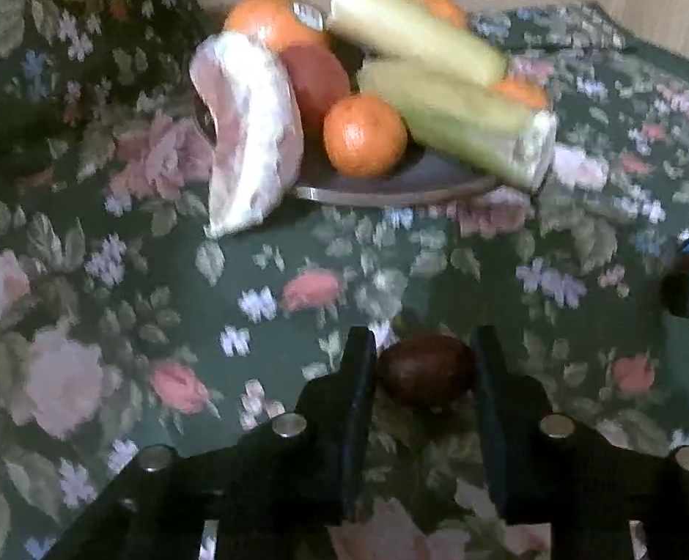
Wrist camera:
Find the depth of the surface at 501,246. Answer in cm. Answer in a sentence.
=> In camera coordinates, the surface at 501,246 has a depth of 18.3 cm.
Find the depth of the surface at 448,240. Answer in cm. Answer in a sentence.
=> The surface at 448,240 lies at roughly 18.7 cm from the camera.
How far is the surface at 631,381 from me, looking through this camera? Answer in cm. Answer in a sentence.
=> The estimated depth of the surface at 631,381 from the camera is 13.6 cm.
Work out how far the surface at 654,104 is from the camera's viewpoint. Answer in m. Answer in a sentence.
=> In camera coordinates, the surface at 654,104 has a depth of 0.277 m.
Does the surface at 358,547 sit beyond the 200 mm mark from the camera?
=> No.
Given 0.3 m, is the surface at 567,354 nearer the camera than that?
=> Yes.
